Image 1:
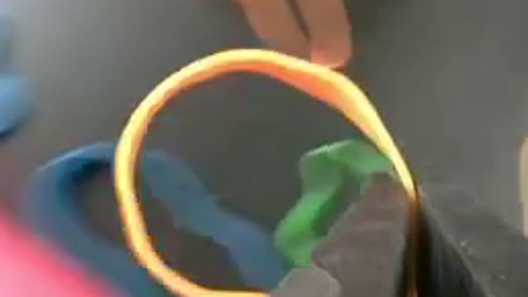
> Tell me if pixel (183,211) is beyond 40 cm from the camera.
no
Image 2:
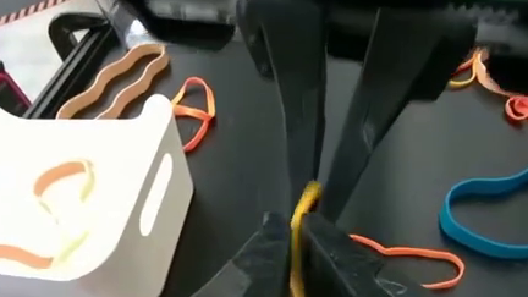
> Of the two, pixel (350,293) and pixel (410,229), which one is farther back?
pixel (410,229)
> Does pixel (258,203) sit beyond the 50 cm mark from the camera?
no
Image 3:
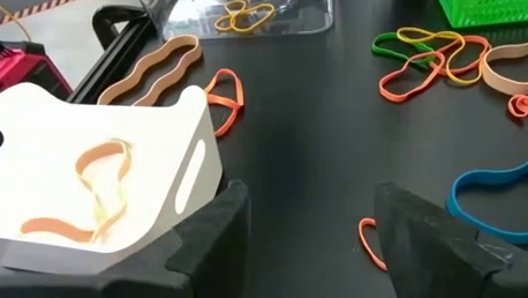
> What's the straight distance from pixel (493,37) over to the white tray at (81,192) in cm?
~44.1 cm
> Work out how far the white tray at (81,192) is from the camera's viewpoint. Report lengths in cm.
~33.8 cm
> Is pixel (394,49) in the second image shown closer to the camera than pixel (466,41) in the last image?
yes
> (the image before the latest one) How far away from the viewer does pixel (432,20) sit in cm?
~11.8 cm
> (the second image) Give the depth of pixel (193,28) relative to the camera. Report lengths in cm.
~18.2 cm
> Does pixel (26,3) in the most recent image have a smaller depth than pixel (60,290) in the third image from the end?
no
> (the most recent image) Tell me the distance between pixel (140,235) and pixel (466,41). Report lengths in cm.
~37.1 cm
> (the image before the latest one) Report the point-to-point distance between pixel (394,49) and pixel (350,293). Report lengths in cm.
~8.6 cm
